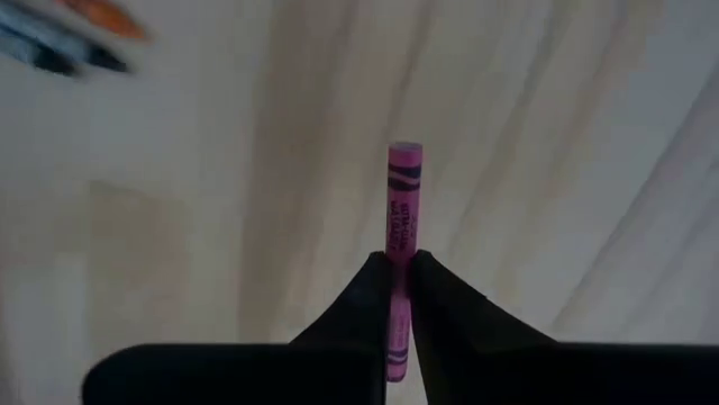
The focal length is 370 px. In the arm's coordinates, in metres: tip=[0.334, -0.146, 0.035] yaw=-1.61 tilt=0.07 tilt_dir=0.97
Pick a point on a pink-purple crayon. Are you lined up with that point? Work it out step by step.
Pink-purple crayon: pixel (402, 203)
Where the gripper would land: (395, 218)
Error right in the image ≈ 0.000 m
Error up in the image ≈ 0.023 m
Image right, in the arm's axes = (cos(yaw), sin(yaw)) = (cos(-1.61), sin(-1.61)) = (-0.039, -0.999)
Image up, in the arm's axes = (-sin(yaw), cos(yaw)) = (0.999, -0.039)
Move = error right × image right + error up × image up = 0.000 × (-0.039, -0.999) + 0.023 × (0.999, -0.039) = (0.023, -0.001) m
Target = tip + move = (0.334, -0.146) + (0.023, -0.001) = (0.357, -0.147) m
Distance to move = √(0.023² + (-0.001)²) = 0.023 m
Lined up (within 0.02 m)? 0.023 ≥ 0.02, so no
